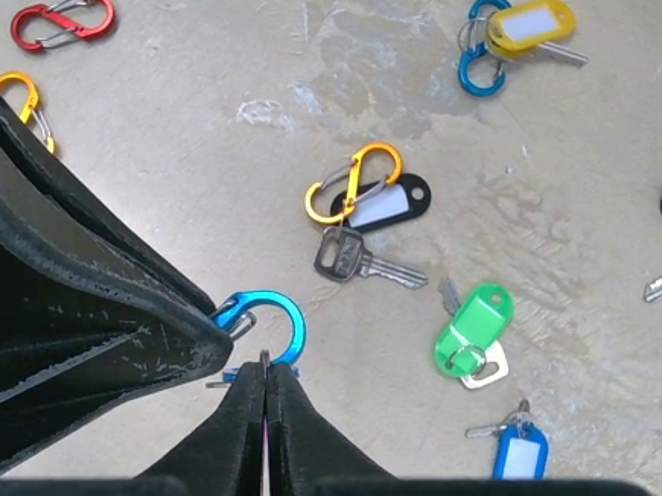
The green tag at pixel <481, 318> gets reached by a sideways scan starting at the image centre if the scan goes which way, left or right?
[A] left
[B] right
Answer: [B]
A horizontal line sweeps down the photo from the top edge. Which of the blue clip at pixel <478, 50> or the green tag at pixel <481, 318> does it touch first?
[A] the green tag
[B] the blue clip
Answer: [B]
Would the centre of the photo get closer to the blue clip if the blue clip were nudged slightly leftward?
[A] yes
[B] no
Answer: [A]
